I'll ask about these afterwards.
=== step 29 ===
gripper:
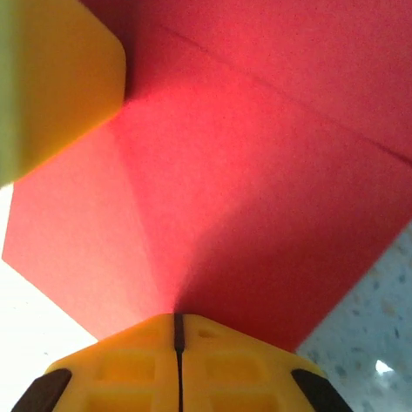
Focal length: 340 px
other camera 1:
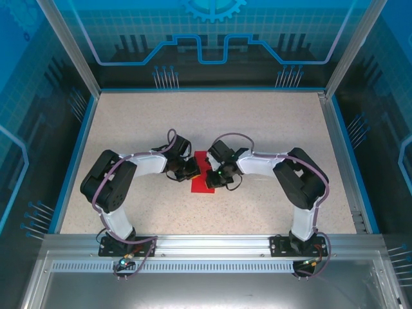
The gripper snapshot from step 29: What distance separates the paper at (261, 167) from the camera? Around 7.2 cm
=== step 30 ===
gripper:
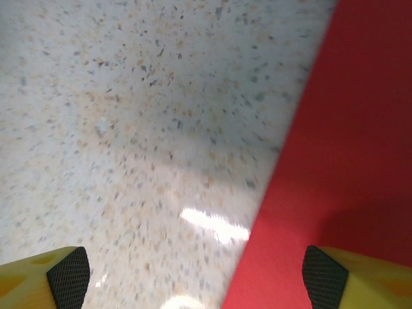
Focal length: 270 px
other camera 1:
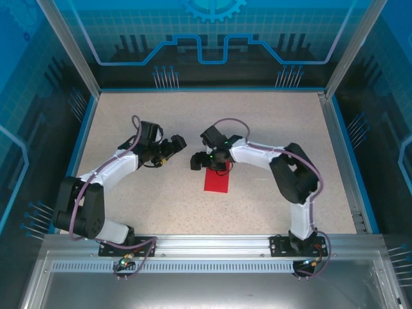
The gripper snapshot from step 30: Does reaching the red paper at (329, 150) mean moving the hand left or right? Right
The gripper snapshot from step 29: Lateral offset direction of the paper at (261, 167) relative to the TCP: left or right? Right
